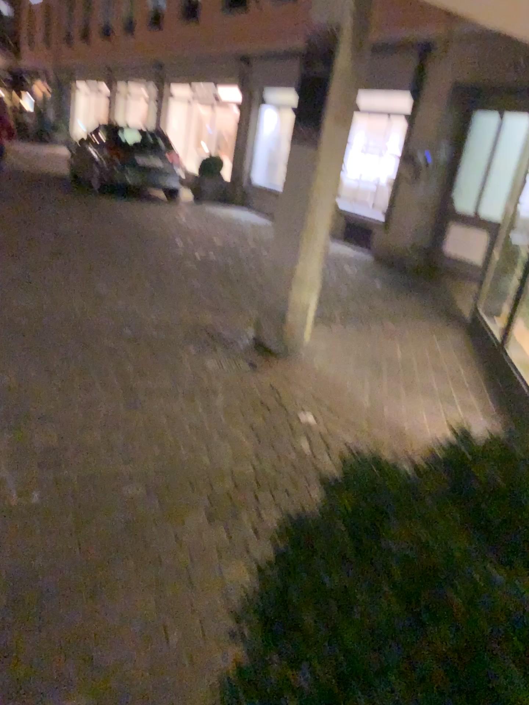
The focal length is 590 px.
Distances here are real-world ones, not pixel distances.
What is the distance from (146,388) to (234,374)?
0.59 meters

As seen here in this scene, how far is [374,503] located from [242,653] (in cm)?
75

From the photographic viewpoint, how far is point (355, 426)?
10.1ft

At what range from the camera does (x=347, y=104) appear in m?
3.51

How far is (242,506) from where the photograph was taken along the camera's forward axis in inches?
89.6

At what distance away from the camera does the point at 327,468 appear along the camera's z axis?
262 cm

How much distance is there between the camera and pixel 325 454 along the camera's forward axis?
2.78 metres

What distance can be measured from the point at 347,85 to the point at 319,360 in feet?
5.66

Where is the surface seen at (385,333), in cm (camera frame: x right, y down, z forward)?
(101, -10, 486)

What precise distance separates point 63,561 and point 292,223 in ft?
8.38

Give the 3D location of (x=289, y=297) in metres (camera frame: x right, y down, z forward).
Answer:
(0.17, -0.31, 3.88)

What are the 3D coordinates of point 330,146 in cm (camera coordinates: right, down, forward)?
(41, -121, 357)

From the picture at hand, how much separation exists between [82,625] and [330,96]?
3081 millimetres

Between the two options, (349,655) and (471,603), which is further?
(349,655)

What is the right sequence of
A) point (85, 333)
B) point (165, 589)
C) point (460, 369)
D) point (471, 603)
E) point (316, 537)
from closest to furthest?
point (471, 603), point (316, 537), point (165, 589), point (85, 333), point (460, 369)

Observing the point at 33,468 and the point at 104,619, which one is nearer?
the point at 104,619

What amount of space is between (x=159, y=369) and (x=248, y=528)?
59.2 inches

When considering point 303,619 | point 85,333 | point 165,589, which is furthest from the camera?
point 85,333

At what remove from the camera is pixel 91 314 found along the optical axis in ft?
14.0

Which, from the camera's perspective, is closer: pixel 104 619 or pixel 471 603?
pixel 471 603

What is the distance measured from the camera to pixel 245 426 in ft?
9.57

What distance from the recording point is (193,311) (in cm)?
466

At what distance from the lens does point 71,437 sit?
102 inches
